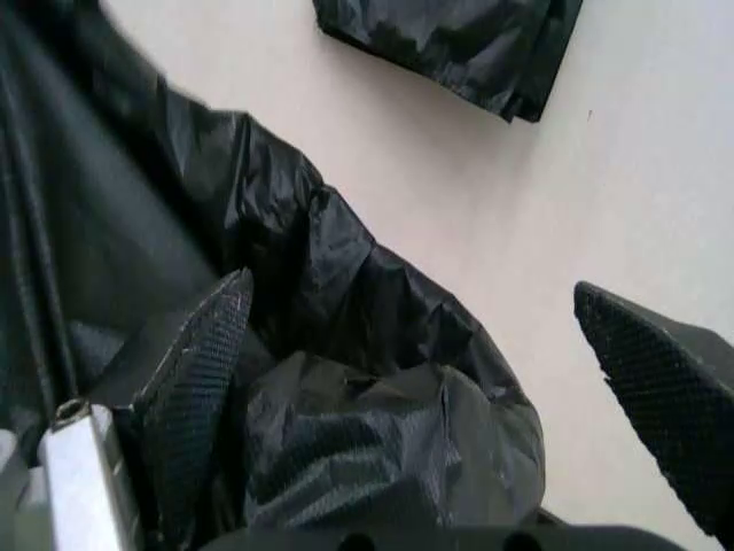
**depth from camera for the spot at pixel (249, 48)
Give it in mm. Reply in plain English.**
From the viewpoint of this photo, the spot at pixel (249, 48) is 554 mm away.

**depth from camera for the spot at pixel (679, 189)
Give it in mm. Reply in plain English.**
From the viewpoint of this photo, the spot at pixel (679, 189) is 433 mm away.

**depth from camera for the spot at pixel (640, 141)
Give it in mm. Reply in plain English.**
From the viewpoint of this photo, the spot at pixel (640, 141) is 437 mm away.

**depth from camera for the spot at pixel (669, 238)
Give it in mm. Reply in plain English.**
From the viewpoint of this photo, the spot at pixel (669, 238) is 444 mm away.

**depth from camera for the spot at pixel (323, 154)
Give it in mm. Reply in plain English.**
From the viewpoint of this photo, the spot at pixel (323, 154) is 551 mm away.

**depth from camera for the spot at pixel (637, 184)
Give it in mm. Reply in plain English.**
From the viewpoint of this photo, the spot at pixel (637, 184) is 445 mm away.

